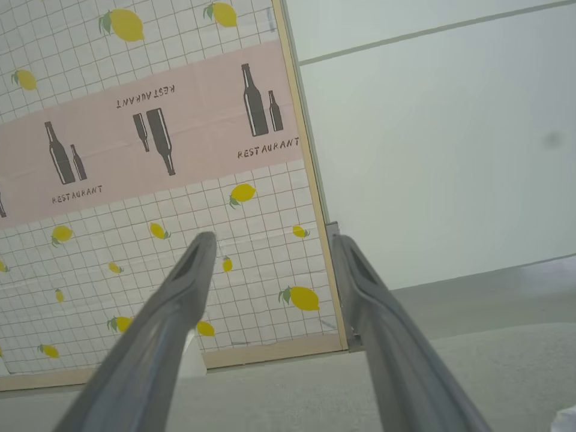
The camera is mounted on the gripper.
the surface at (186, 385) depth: 398 millimeters
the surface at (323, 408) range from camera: 320 millimeters
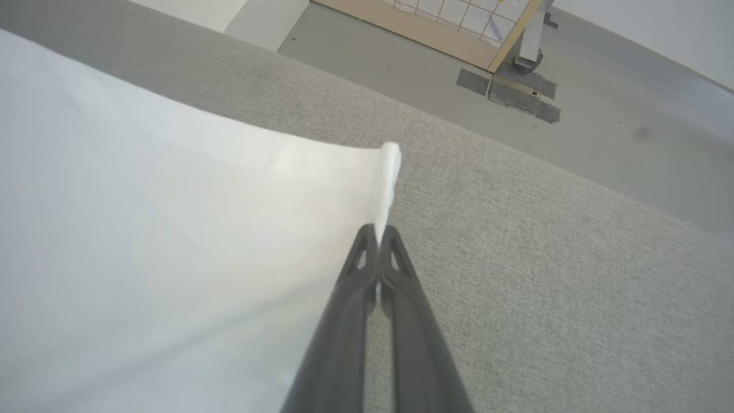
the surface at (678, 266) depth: 176 millimeters
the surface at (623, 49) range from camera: 601 millimeters
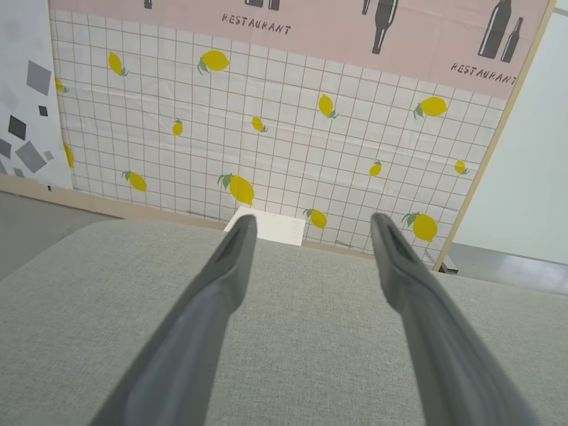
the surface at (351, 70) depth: 706 millimeters
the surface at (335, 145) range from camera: 795 millimeters
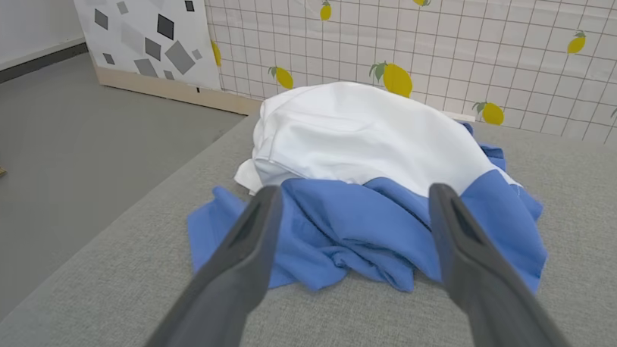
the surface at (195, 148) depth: 1082 millimeters
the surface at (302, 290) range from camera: 254 millimeters
